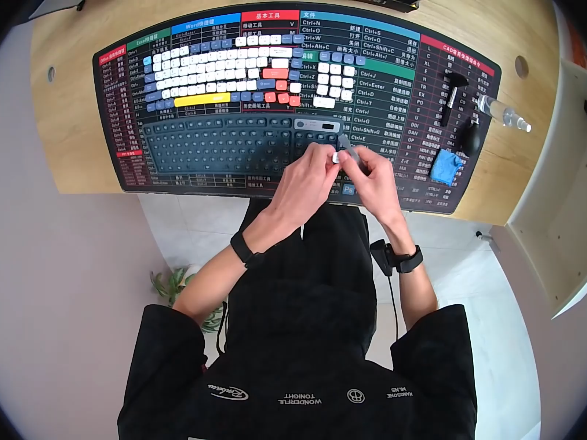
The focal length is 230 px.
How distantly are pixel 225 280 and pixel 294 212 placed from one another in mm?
151

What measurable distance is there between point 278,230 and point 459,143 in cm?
41.0

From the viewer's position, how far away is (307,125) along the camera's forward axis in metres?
0.354

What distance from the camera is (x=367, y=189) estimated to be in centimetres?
31.6

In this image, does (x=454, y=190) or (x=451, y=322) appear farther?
(x=454, y=190)

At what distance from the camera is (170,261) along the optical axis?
6.630 ft

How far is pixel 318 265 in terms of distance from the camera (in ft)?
1.669

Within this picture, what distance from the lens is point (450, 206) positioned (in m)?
0.461

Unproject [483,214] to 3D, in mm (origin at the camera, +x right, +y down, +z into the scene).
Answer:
(550, -22, 476)

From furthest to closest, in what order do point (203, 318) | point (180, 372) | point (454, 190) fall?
point (454, 190) > point (203, 318) > point (180, 372)

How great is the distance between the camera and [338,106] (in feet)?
1.155

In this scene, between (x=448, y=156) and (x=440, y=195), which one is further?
(x=440, y=195)

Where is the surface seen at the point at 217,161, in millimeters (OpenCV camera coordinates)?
(-154, -120, 425)

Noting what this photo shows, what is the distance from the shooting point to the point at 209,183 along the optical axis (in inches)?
18.70

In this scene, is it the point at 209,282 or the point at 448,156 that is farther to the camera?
the point at 448,156

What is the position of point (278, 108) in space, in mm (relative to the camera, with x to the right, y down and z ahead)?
(-26, -196, 362)

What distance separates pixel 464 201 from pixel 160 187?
2.517 ft

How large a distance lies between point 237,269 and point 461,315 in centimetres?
37.9

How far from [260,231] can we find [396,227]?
0.681 feet

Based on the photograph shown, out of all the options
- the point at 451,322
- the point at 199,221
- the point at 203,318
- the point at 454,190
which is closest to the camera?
the point at 451,322

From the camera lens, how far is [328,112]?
36.3 centimetres

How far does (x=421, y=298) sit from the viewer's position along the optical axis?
33.0 cm

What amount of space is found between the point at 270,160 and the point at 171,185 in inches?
10.22
